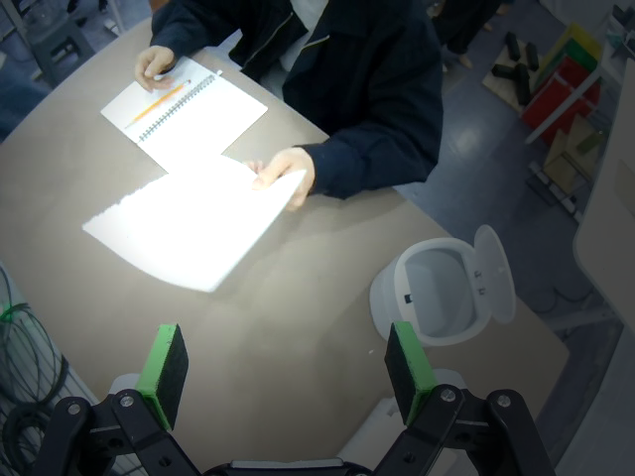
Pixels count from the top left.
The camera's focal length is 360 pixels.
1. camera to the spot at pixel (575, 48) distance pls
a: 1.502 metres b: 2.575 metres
a
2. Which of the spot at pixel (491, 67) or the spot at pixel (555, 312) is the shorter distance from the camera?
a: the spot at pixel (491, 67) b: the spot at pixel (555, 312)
b
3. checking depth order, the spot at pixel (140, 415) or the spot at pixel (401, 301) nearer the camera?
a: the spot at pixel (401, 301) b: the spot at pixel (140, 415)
b
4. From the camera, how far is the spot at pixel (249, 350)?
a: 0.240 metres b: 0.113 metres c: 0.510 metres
c
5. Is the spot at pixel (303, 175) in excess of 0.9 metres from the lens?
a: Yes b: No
b
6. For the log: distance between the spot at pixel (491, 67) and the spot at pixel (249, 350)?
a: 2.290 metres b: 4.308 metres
a
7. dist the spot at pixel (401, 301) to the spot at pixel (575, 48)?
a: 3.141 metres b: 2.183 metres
b
